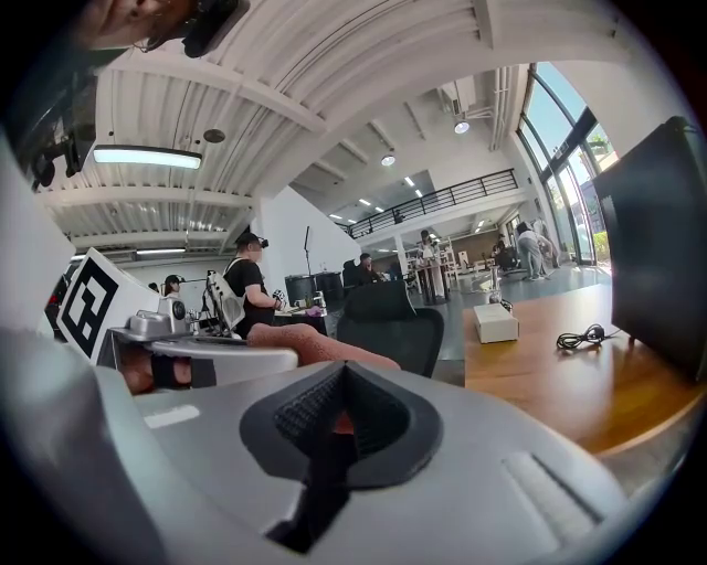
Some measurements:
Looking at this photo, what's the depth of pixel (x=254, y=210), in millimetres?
Pixel (x=254, y=210) sits about 2594 millimetres away.
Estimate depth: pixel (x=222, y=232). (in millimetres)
The depth is 3593 millimetres.
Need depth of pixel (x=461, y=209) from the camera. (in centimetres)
It's about 502.6 centimetres away.
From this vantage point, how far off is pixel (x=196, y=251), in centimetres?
374.8 centimetres from the camera.
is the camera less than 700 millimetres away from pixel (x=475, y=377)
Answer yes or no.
yes
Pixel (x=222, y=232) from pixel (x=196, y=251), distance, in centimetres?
Estimated: 123.4 centimetres.
